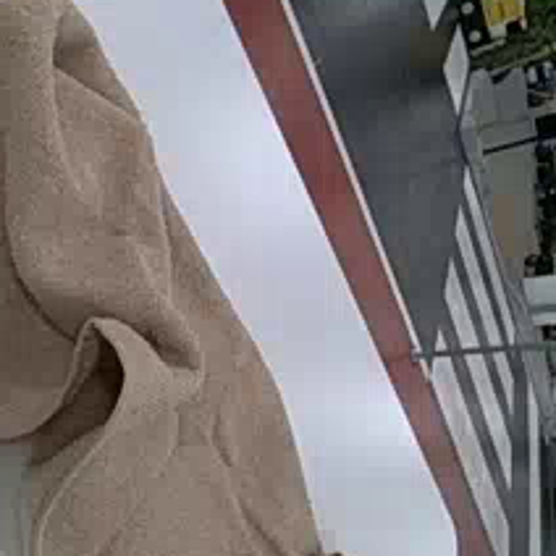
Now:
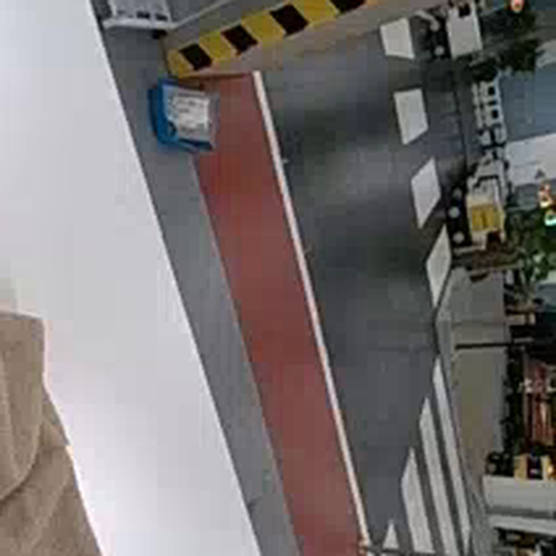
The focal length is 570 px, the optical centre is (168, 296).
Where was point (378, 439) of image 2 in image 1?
[417, 252]
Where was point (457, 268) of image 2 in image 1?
[477, 70]
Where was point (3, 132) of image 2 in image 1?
out of view
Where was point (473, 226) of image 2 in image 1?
[490, 20]
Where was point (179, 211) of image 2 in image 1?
hidden
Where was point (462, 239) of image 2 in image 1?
[479, 37]
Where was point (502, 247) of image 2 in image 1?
[523, 36]
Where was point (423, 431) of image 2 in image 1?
[460, 242]
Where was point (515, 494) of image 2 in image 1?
out of view
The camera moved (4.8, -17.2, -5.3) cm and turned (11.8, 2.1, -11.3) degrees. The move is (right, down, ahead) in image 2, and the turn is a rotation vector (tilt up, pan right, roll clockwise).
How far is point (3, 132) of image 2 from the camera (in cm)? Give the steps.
Same point in image 1: out of view, so can't triangulate
Estimated depth ≈ 44.5 cm
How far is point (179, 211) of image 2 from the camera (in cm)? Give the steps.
Same point in image 1: hidden, so can't triangulate
Estimated depth ≈ 213.8 cm
